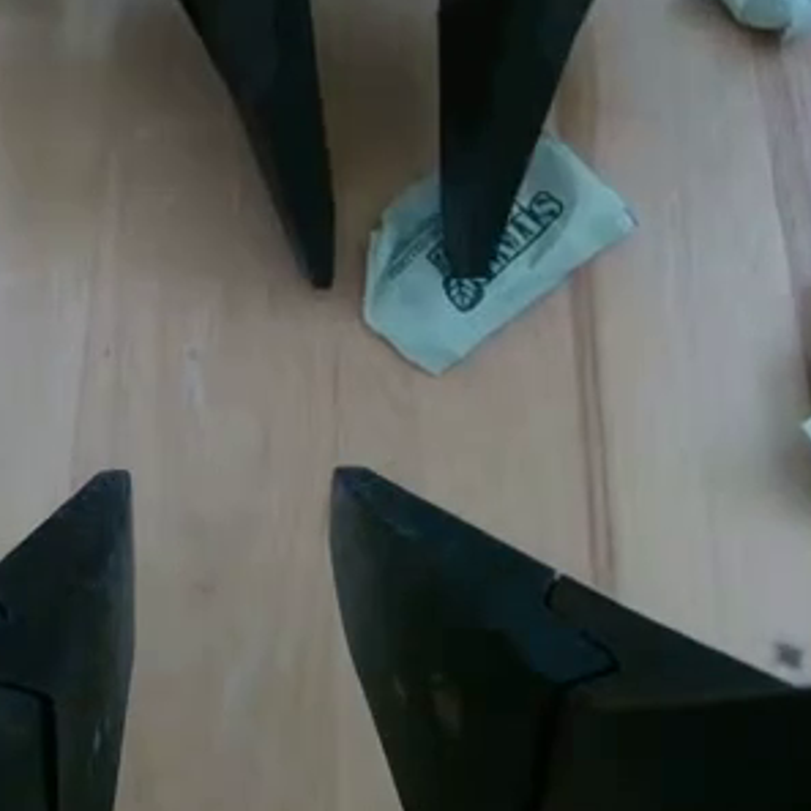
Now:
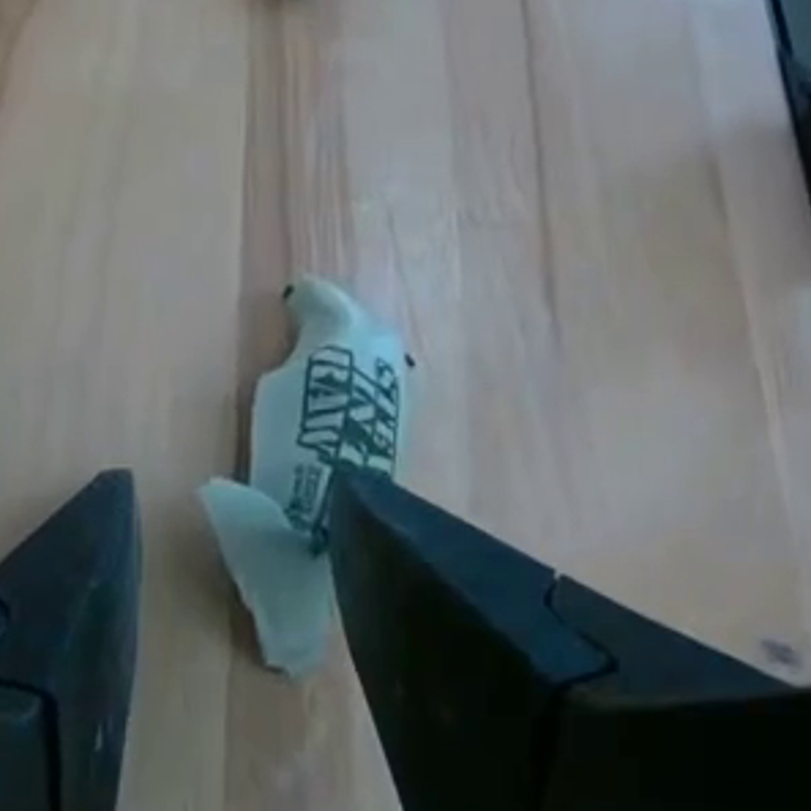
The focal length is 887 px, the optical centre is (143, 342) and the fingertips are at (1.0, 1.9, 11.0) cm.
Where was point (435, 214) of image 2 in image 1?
out of view
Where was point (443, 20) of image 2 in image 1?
out of view
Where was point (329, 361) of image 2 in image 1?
out of view
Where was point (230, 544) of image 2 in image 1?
out of view
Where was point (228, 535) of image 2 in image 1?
out of view
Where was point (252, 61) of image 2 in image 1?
[766, 109]
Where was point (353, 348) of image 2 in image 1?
out of view
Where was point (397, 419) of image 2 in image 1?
out of view
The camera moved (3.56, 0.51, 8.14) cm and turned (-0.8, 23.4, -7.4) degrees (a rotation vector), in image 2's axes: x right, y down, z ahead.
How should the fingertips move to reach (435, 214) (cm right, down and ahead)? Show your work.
In image 1: out of view, so can't triangulate
Depth by eye: about 15.3 cm
Right of the camera = (x - centre x) * depth / focal length = (435 - 143) * 15.3 / 887 = 5.0 cm
Down from the camera = (y - centre y) * depth / focal length = (214 - 342) * 15.3 / 887 = -2.2 cm
From the fingertips = (right, down, depth) - fingertips = (5.0, -2.2, 15.3) - (1.0, 1.9, 11.0) = (4.0, -4.1, 4.3) cm
Between the fingers? no
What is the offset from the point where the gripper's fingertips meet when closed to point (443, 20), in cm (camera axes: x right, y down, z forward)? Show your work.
In image 1: out of view, so can't triangulate
Depth by eye: about 16.9 cm
Right of the camera = (x - centre x) * depth / focal length = (443 - 143) * 16.9 / 887 = 5.7 cm
Down from the camera = (y - centre y) * depth / focal length = (20 - 342) * 16.9 / 887 = -6.1 cm
From the fingertips = (right, down, depth) - fingertips = (5.7, -6.1, 16.9) - (1.0, 1.9, 11.0) = (4.7, -8.0, 5.9) cm
Between the fingers? no
